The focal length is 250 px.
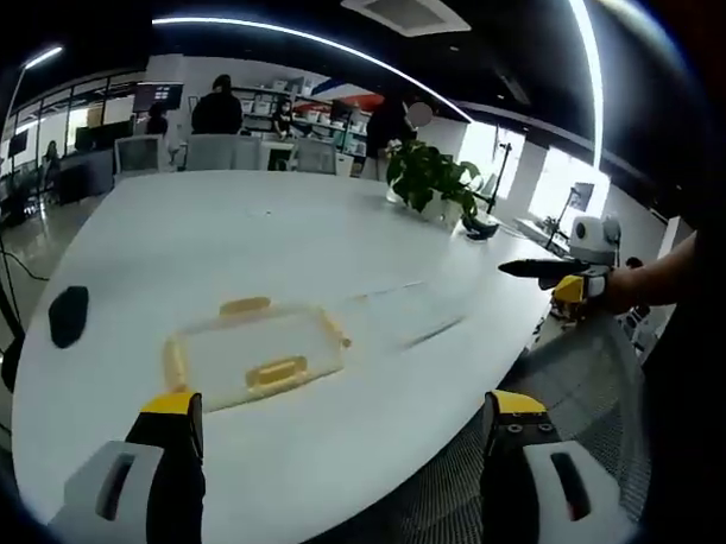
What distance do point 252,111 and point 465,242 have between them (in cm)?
503.7

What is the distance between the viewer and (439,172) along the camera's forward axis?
32.29 inches

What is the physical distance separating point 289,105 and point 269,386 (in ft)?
17.018

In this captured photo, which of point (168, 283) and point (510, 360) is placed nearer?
point (168, 283)

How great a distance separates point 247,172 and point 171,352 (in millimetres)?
982

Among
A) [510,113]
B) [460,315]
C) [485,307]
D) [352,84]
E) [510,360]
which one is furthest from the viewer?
[352,84]

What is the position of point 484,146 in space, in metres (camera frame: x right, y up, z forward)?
(2.868, 2.956, 4.922)

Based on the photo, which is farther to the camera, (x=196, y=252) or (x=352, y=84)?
(x=352, y=84)

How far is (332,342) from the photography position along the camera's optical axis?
28.2 cm

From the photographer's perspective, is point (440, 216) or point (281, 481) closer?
point (281, 481)

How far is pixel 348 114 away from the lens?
4.023m

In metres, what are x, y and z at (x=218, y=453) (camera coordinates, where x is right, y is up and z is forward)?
(-0.112, -0.141, 0.134)

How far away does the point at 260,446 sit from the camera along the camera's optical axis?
15.4 centimetres

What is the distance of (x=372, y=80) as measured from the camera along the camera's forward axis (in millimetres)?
4496

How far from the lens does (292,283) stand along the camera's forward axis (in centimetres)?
36.3

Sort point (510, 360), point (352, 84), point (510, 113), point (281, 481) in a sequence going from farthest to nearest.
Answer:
point (352, 84) → point (510, 113) → point (510, 360) → point (281, 481)

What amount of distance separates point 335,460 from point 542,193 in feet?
19.187

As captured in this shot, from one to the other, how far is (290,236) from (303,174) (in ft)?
2.611

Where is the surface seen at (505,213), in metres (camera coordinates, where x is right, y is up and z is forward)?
(3.150, 1.308, 4.831)

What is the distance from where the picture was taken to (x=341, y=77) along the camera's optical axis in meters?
4.424

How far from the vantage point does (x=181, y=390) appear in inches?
6.53

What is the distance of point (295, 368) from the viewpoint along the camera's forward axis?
0.692 feet

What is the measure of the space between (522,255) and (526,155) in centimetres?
510.5
